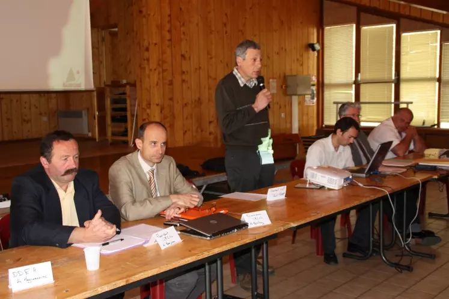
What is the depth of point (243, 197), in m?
3.020
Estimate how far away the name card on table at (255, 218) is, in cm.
232.4
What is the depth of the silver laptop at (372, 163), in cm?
369.9
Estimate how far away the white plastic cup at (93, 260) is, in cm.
170.8
